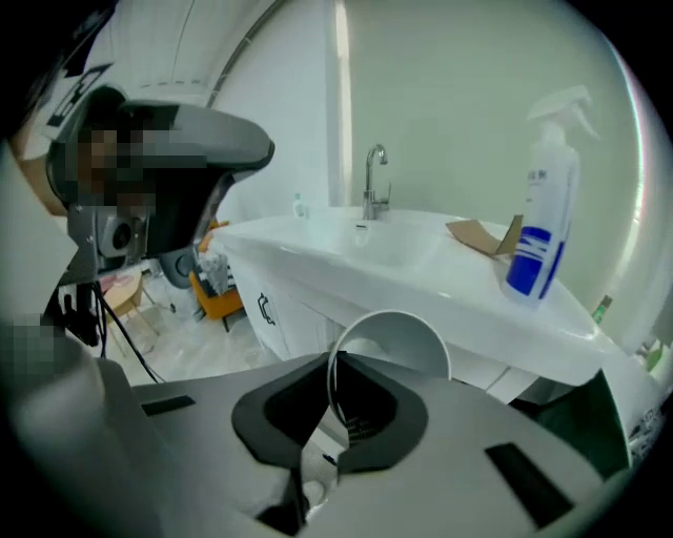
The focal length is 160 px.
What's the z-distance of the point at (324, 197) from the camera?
The point at (324, 197) sits about 0.783m away.
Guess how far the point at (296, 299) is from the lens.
0.363m.
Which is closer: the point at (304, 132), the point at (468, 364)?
Pretty sure it's the point at (468, 364).
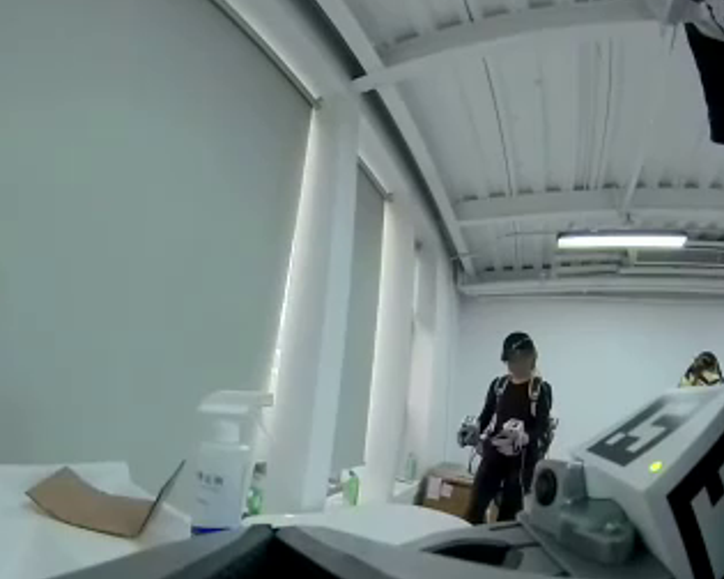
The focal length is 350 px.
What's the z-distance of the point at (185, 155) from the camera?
The point at (185, 155) sits about 1.019m away.
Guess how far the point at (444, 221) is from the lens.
3.394m.
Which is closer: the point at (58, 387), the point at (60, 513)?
Pretty sure it's the point at (60, 513).
